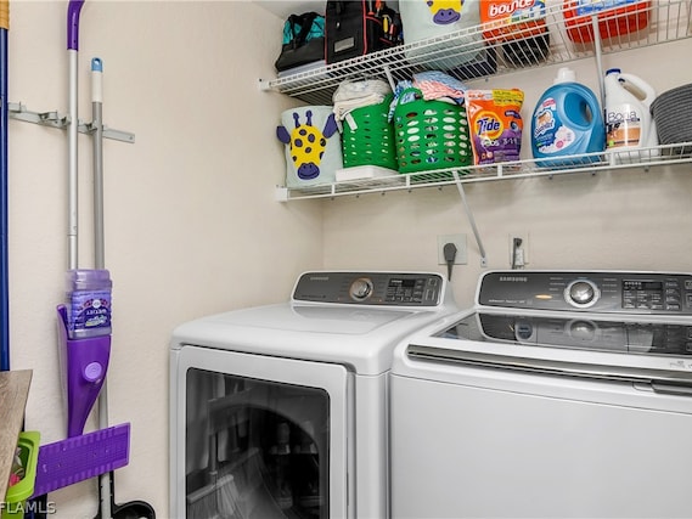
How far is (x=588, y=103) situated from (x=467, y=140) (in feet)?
1.31

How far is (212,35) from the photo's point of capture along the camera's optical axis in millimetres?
1745

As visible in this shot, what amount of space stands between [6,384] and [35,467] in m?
0.21

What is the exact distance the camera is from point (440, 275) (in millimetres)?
1689

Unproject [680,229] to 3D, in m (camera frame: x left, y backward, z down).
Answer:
(-1.13, -1.51, -0.10)

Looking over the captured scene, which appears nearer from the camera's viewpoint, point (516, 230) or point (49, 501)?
point (49, 501)

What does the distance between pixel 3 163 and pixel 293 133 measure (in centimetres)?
106

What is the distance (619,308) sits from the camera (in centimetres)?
141

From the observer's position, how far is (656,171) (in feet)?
5.06

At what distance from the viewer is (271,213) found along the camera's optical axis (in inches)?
78.9

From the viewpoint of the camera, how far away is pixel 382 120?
70.3 inches

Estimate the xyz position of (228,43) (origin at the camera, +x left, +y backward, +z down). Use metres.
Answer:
(0.46, -1.81, -0.85)

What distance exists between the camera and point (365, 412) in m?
1.12

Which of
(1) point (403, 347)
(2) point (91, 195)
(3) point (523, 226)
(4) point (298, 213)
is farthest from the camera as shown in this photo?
(4) point (298, 213)

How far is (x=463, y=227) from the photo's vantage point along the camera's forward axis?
1.91 meters

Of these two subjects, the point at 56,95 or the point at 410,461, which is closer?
the point at 410,461

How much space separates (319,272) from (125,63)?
1019 millimetres

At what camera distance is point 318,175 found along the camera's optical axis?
192cm

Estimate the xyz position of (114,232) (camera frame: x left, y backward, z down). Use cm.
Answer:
(71, -143, -8)

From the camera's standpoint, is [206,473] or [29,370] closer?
[29,370]

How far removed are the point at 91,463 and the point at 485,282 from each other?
1377mm

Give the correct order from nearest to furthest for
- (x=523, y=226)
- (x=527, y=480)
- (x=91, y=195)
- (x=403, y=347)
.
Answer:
(x=527, y=480) < (x=403, y=347) < (x=91, y=195) < (x=523, y=226)

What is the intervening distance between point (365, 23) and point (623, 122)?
0.95 metres
